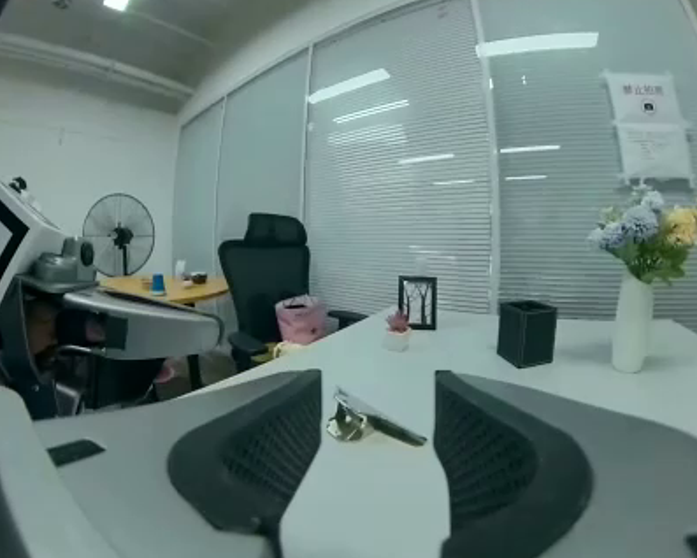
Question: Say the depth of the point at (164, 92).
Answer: 231.4 cm from the camera.

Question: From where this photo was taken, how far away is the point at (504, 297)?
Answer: It's 98.9 cm away.

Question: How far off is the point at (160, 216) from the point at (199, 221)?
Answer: Roughly 82.0 cm.

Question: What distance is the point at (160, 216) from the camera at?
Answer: The depth is 271.8 cm.

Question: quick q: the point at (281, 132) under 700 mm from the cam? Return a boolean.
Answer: False

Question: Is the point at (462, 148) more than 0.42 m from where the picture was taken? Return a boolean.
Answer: True

